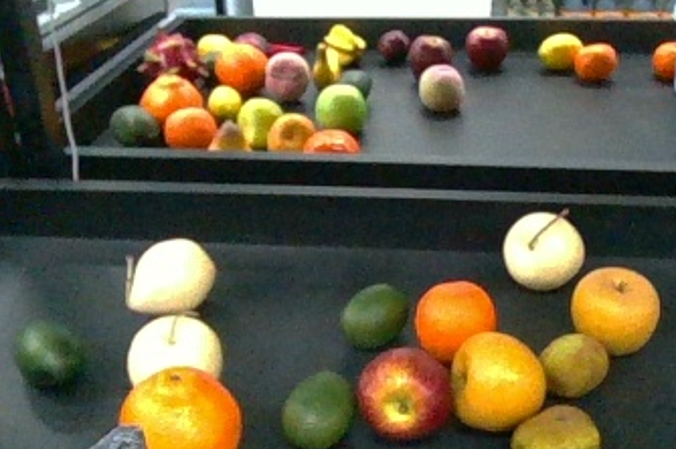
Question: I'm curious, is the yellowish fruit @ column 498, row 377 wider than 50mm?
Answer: yes

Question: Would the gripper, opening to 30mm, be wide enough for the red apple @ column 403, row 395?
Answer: no

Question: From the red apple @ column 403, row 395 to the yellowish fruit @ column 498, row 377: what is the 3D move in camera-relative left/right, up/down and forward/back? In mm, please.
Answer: right: 81mm / up: 16mm / back: 3mm

